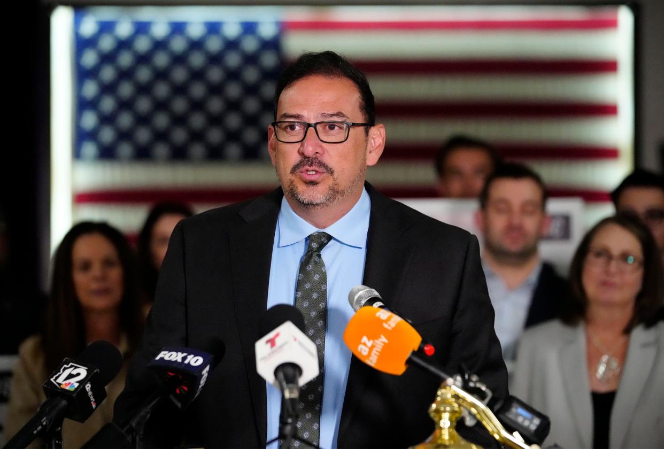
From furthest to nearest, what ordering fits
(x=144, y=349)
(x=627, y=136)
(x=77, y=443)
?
1. (x=627, y=136)
2. (x=77, y=443)
3. (x=144, y=349)

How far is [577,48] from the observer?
12242mm

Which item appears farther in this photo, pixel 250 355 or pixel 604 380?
pixel 604 380

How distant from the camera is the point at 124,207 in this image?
12312 mm

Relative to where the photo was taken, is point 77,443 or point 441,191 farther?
point 441,191

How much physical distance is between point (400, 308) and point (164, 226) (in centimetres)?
454

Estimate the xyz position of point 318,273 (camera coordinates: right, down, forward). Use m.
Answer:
(-0.03, 0.12, 4.52)

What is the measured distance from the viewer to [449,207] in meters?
9.11

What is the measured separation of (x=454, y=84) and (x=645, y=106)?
1.29m

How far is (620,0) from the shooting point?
1218 centimetres

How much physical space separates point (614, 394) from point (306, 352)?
4.30m

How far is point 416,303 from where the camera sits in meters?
4.41

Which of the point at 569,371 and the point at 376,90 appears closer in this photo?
the point at 569,371

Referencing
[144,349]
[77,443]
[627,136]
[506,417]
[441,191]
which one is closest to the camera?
[506,417]

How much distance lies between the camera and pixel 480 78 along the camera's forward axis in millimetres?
12367

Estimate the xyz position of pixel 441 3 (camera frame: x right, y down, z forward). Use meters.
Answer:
(0.73, -1.48, 12.26)

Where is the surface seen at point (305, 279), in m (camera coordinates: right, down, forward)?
(-0.07, 0.14, 4.50)

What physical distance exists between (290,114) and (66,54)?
26.3 ft

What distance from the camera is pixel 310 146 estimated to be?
14.4ft

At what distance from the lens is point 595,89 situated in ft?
40.1

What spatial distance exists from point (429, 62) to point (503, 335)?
4.24m

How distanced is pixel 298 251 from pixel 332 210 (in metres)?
0.14

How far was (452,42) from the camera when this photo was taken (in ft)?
40.6
